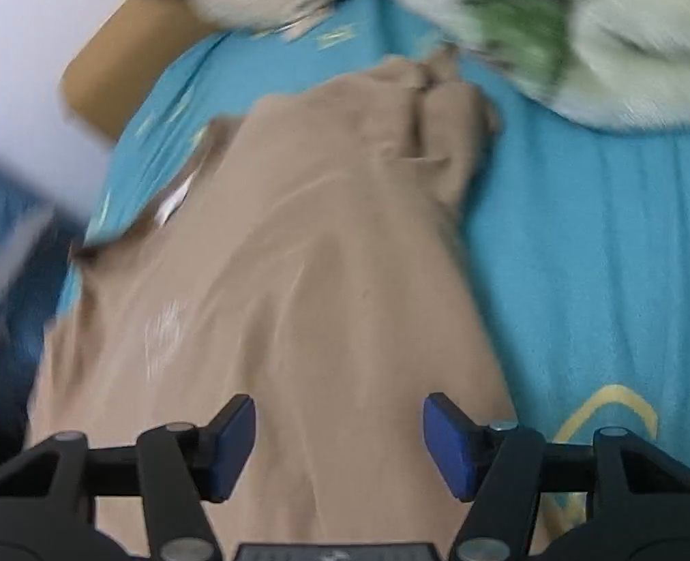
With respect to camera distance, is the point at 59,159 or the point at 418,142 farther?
the point at 59,159

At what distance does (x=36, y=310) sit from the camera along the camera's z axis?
0.966 m

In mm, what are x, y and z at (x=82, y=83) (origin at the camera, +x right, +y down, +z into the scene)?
(-532, -404, 879)

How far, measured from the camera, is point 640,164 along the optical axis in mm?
226

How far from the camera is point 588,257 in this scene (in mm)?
227

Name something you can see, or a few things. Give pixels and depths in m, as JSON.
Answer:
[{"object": "shirt", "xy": [274, 300], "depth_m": 0.307}]

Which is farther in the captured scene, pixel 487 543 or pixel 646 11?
pixel 646 11

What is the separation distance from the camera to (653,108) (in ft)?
0.720

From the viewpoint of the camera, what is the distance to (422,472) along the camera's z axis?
0.658 ft

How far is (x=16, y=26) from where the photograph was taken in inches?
33.22

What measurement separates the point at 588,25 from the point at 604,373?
0.586 ft

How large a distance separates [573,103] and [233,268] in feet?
0.800

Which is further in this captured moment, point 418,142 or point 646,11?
point 418,142

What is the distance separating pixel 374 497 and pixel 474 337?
0.272 feet

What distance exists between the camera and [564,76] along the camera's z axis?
9.64 inches

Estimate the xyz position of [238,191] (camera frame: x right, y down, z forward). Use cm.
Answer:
(-8.4, -7.1, 39.0)

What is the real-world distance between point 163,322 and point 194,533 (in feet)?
1.129

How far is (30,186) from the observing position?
3.752ft
